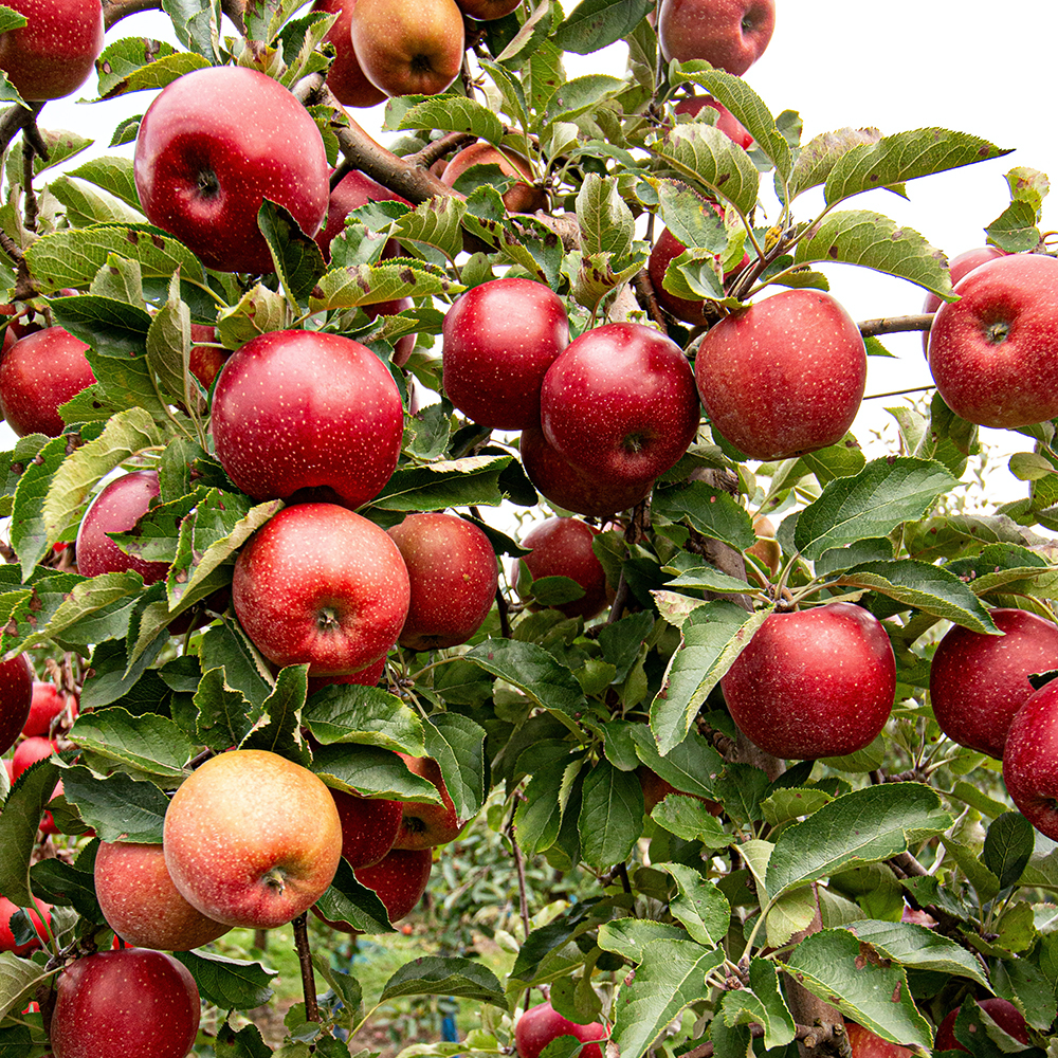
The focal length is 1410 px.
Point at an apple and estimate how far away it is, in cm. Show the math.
Position in the image: (229, 163)
Endpoints: (184, 74), (271, 271)
Apparent size = sqrt((271 - 184)^2 + (271 - 74)^2) = 215 px
Actual size ≈ 8.0 cm
Depth = focal length * actual size / apparent size = 1410 * 8.0 / 215 = 52.5 cm
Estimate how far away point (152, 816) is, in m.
0.511
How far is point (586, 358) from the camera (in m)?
0.568
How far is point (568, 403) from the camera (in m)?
0.567
